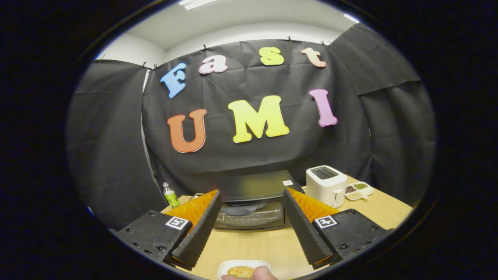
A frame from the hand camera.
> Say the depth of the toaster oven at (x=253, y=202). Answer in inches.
12.1 in
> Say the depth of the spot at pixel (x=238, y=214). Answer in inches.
11.2 in
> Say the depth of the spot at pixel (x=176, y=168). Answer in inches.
28.4 in
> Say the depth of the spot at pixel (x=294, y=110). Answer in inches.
29.0 in
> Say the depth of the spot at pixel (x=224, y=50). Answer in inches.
30.6 in
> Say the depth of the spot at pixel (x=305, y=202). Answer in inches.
4.0 in
